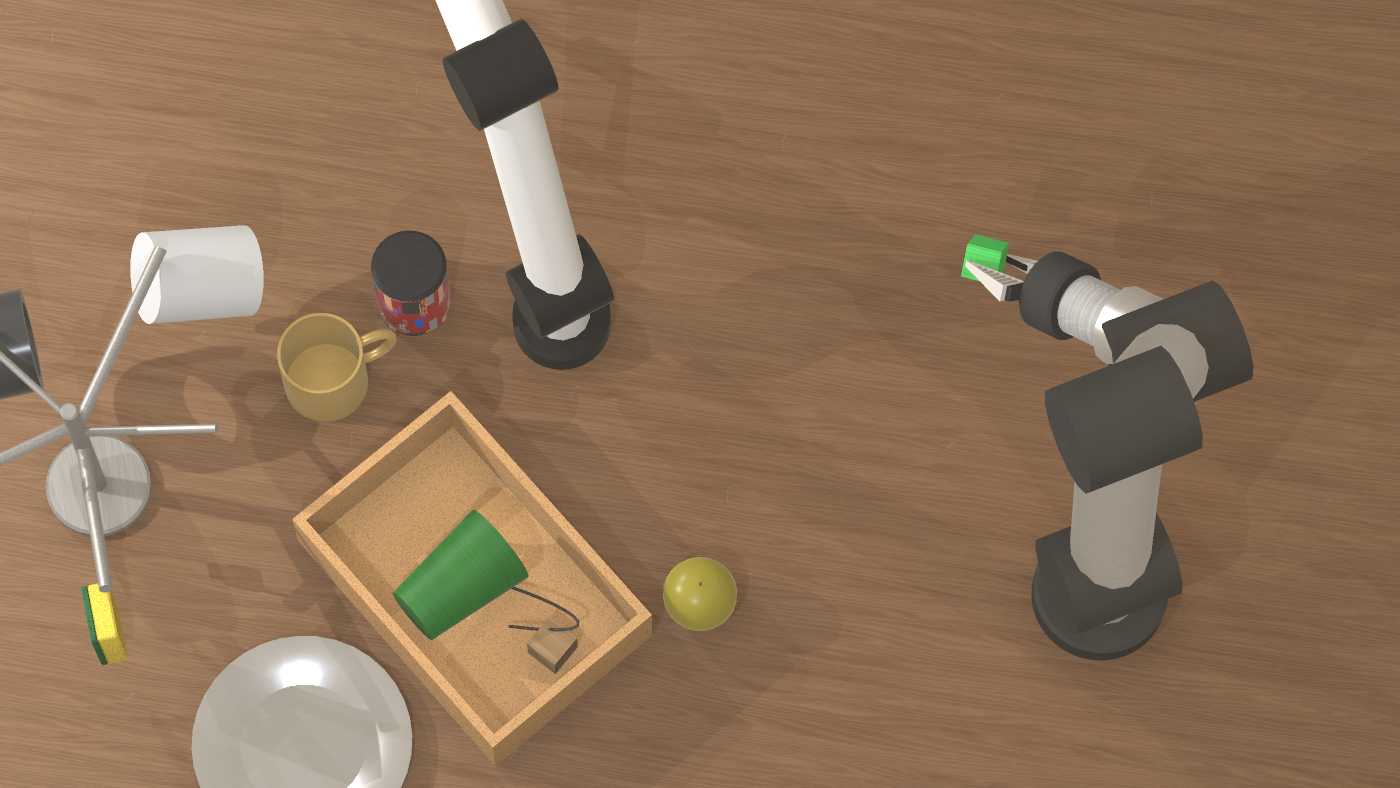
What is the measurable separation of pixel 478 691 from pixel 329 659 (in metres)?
0.15

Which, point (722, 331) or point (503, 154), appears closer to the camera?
point (503, 154)

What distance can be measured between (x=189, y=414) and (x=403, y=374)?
215mm

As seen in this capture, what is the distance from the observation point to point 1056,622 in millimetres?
4298

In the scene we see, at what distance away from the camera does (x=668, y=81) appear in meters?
4.51

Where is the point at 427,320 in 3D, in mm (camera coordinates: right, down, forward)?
(-270, -73, 4384)

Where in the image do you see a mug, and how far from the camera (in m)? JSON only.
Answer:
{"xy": [200, 274], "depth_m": 4.249}

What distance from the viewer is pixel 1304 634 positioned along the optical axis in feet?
14.22

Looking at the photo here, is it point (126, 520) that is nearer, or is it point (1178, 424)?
point (1178, 424)

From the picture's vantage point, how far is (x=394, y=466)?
4352 millimetres

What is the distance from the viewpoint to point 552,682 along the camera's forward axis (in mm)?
4306

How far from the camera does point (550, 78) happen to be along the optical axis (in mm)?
4019

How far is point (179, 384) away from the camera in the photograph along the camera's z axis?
4.40 meters

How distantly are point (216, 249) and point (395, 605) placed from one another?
390 mm

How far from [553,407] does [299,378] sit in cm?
25.4

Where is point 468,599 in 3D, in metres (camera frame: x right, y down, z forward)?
(-0.222, 0.197, 4.247)

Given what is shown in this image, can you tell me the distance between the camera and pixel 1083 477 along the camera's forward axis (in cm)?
393.6

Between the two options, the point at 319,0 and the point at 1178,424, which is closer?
the point at 1178,424
